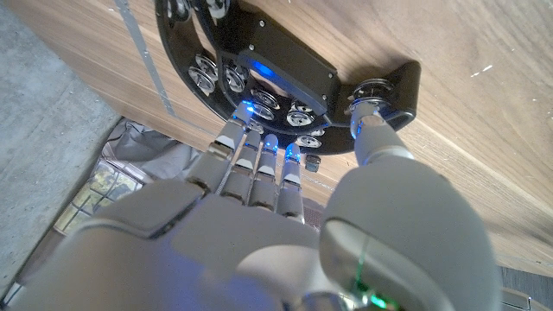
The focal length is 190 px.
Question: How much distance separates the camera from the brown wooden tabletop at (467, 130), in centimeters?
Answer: 20.4 cm

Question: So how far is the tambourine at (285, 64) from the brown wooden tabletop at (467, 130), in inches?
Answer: 8.0 in

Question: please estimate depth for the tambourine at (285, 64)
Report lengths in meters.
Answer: 0.165 m

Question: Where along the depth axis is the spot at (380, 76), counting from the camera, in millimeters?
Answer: 181 mm

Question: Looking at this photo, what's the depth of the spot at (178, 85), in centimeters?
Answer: 33.2 cm

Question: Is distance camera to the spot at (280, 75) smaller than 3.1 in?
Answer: no

